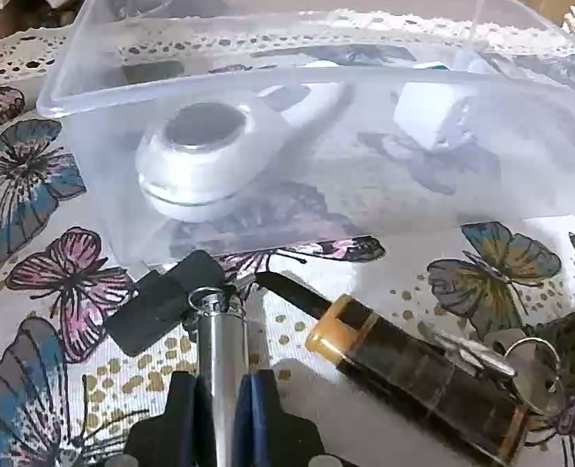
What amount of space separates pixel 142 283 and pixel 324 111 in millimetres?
84

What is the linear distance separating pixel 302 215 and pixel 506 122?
82 mm

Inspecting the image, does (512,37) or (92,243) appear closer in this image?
(92,243)

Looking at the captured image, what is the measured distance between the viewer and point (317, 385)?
0.414 ft

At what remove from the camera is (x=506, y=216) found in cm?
18.3

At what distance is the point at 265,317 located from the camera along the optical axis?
0.462 ft

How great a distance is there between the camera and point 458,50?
1.018ft

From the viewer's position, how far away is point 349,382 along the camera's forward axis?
12.8 cm

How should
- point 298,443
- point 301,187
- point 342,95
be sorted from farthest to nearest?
point 301,187 > point 342,95 > point 298,443

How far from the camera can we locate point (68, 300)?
0.444 feet

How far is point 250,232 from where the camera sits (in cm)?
15.0

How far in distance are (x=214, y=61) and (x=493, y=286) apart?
0.21m

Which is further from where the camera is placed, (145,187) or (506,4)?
(506,4)

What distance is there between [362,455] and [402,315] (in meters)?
0.05

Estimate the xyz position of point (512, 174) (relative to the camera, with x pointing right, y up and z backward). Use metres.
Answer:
(0.094, 0.026, -0.158)

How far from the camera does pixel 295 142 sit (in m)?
0.12

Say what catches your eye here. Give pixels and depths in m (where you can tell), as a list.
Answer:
- clear plastic bin [334,106]
- dark lighter [424,384]: 0.119 m
- white round gadget [203,155]: 0.118 m
- silver metal cylinder [220,453]: 0.098 m

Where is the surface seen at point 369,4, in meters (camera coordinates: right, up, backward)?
(0.061, 0.159, -0.263)
